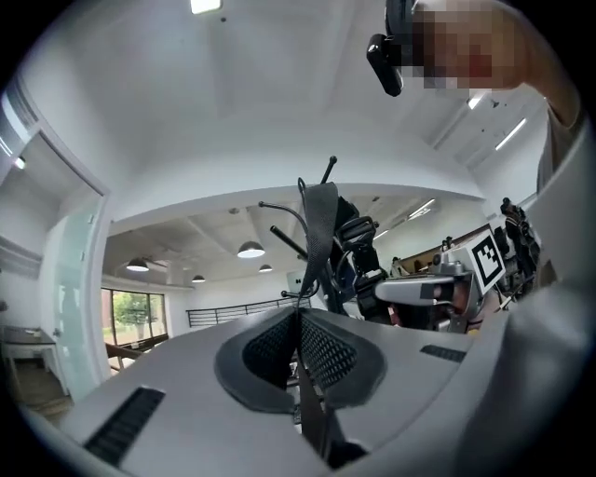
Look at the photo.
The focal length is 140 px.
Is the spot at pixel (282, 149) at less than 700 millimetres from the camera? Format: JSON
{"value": false}

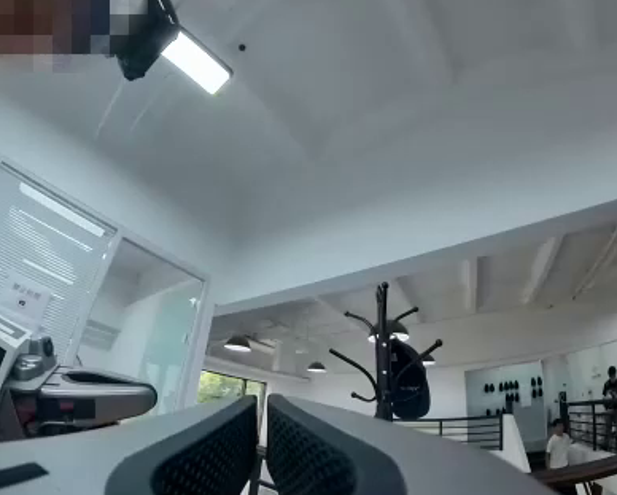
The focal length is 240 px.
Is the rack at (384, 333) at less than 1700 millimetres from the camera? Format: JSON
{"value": true}

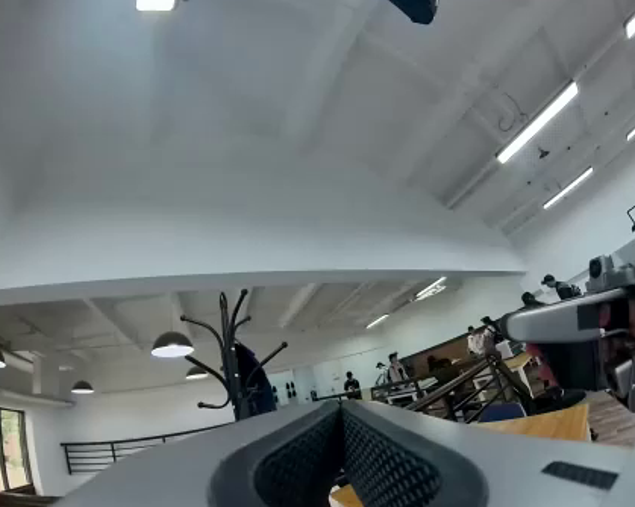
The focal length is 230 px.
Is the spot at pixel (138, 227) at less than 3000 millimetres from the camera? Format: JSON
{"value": true}

